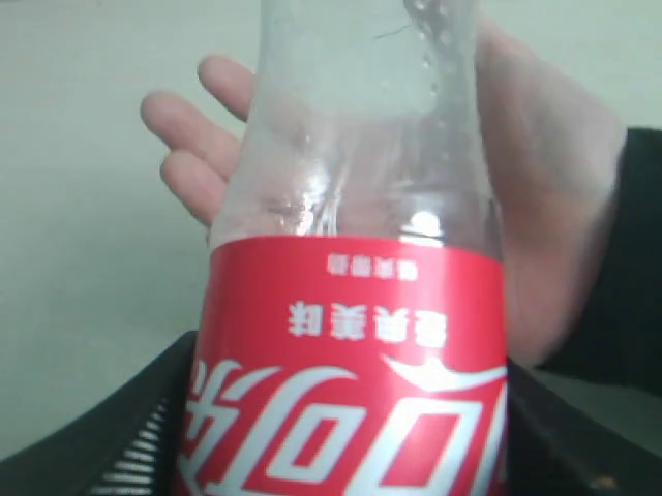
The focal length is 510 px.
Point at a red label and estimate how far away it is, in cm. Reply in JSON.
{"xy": [348, 377], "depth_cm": 7.3}
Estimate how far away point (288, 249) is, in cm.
8.1
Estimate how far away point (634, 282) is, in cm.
13.8
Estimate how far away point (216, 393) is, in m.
0.080
